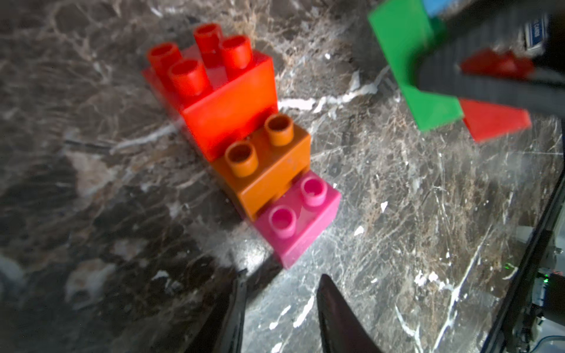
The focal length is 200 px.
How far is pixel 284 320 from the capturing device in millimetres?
110

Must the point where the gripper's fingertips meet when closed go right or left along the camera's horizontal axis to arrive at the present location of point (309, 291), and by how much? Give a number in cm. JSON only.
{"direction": "right", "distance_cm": 1.9}

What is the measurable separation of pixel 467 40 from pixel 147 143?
0.436ft

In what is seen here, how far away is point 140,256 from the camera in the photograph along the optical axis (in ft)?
0.257

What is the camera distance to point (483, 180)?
22.1 centimetres

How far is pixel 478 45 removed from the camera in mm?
78

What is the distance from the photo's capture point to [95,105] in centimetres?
7.0

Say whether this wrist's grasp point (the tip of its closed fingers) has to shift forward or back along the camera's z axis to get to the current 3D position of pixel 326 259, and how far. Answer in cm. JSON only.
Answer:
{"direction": "forward", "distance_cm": 2.7}

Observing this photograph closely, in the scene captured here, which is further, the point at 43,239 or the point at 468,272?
the point at 468,272

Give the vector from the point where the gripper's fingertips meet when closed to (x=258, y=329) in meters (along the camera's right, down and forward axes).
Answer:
(-0.010, 0.027, 0.008)

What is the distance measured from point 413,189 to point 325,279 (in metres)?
0.118

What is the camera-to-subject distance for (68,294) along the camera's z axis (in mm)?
69

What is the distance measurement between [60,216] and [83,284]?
24mm

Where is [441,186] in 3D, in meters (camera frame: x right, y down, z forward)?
(0.150, 0.013, 0.180)

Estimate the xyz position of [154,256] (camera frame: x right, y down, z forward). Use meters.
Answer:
(-0.050, 0.032, 0.080)

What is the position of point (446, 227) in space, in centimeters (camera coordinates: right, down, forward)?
(16.1, 5.0, 18.8)

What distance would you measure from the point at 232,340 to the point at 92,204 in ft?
0.230

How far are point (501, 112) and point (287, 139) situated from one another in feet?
0.349

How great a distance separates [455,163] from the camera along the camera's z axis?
0.190 m

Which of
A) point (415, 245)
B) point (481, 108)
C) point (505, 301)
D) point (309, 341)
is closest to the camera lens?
point (481, 108)

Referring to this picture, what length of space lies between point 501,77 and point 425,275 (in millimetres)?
158

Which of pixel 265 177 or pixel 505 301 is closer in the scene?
pixel 265 177

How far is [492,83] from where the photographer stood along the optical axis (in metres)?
0.083

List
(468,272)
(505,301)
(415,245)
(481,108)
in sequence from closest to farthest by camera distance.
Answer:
(481,108) < (415,245) < (468,272) < (505,301)

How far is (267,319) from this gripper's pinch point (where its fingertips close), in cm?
2.6

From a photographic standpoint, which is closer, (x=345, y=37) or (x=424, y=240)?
(x=345, y=37)

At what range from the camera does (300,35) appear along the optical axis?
0.106m
